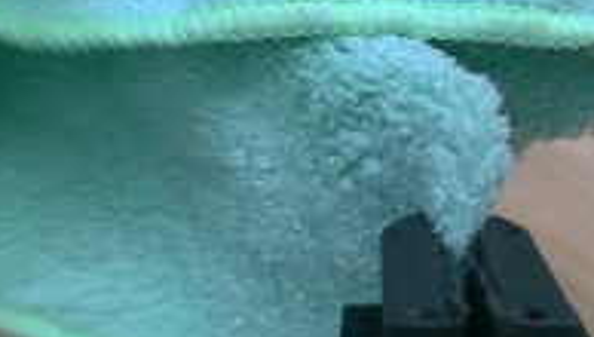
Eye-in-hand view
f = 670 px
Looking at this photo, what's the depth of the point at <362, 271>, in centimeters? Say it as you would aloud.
ten centimetres

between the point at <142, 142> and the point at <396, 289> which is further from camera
the point at <142, 142>

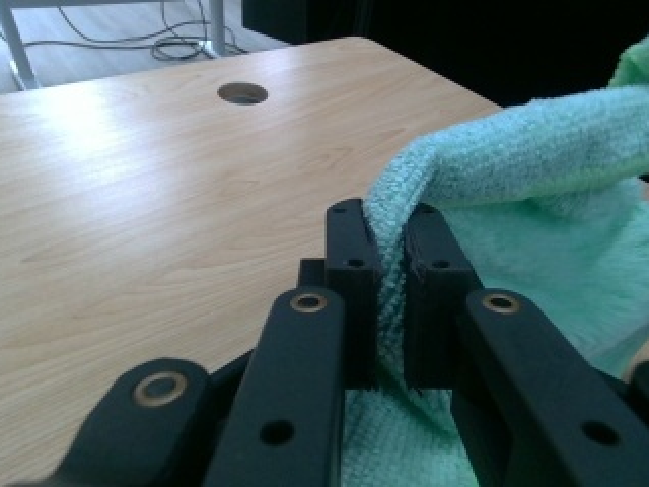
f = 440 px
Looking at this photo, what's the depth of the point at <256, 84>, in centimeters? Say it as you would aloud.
forty-six centimetres

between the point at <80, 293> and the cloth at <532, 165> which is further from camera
the point at <80, 293>

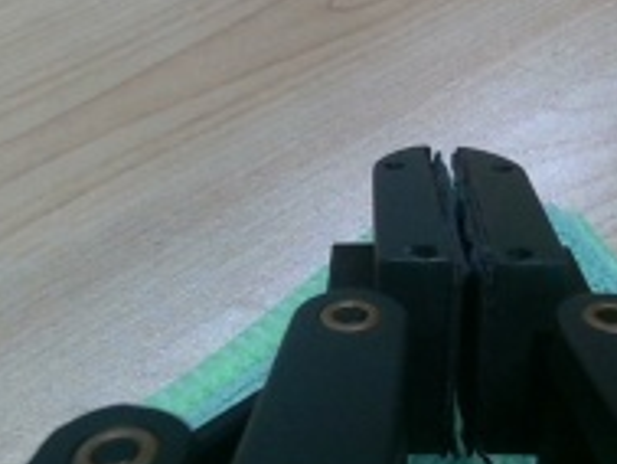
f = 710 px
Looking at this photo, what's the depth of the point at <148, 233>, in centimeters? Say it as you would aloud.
fifteen centimetres

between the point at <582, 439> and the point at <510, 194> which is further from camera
the point at <510, 194>

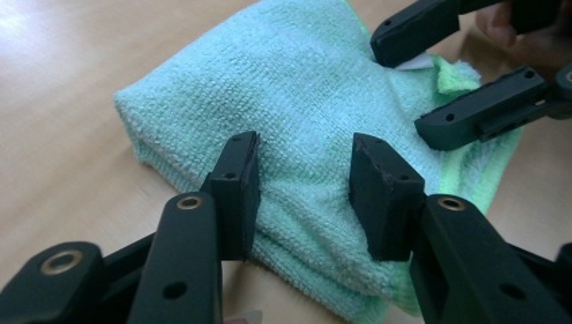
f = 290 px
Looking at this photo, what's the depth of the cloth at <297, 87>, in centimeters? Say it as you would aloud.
eleven centimetres

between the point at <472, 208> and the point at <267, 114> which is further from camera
the point at <267, 114>

